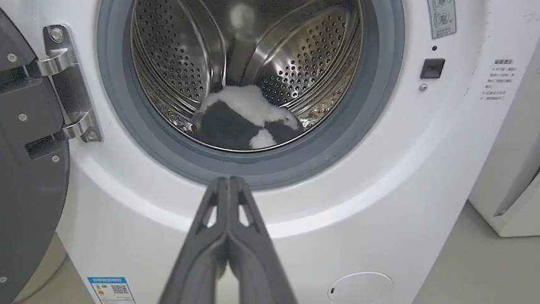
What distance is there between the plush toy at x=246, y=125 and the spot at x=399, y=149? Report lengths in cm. 27.8
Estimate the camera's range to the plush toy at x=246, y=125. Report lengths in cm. 59.5
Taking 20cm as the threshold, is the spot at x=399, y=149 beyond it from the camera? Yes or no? Yes
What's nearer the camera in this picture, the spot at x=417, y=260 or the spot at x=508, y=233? spot at x=417, y=260
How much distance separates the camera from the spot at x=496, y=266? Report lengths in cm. 73.2
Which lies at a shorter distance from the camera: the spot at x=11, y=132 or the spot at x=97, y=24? spot at x=11, y=132
